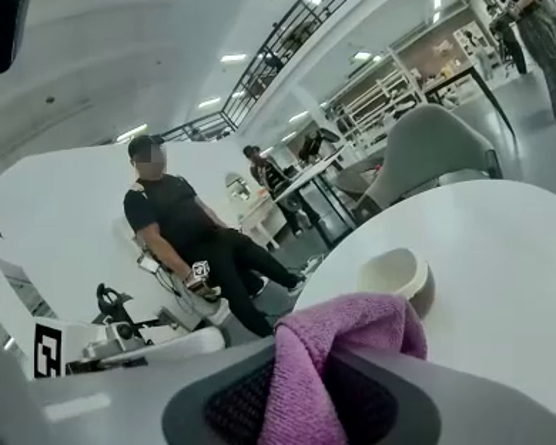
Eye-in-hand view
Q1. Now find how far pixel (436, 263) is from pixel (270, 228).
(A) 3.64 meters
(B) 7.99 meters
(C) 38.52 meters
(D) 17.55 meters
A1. (A)

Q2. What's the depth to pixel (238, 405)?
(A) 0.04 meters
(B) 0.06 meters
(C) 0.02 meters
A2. (B)

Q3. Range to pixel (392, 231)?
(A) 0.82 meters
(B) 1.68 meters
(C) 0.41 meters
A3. (C)

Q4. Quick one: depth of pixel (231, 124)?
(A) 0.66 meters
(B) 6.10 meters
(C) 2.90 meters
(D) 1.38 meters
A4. (B)

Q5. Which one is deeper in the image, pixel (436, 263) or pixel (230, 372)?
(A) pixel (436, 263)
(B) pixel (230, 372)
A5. (A)

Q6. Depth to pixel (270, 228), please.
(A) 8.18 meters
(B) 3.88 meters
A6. (B)

